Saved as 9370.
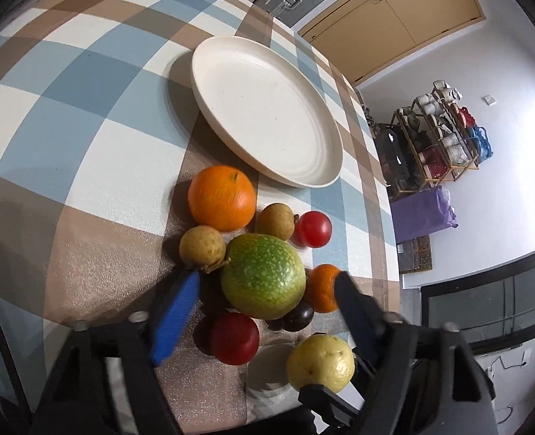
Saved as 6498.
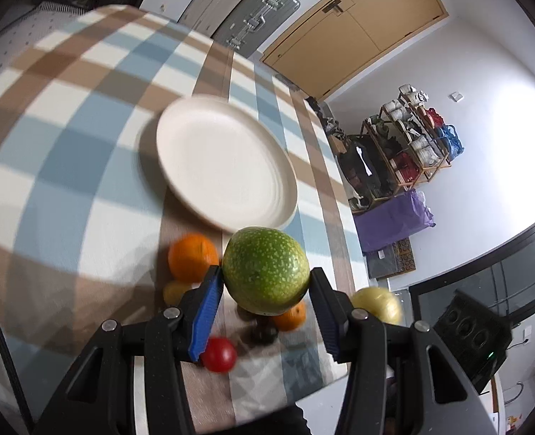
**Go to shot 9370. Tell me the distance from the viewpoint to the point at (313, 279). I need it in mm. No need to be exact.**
163 millimeters

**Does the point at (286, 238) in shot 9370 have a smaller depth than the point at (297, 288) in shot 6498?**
No

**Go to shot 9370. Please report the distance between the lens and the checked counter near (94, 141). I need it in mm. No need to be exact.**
100 millimeters

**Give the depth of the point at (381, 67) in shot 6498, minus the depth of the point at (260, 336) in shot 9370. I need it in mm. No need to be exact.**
1703 millimeters

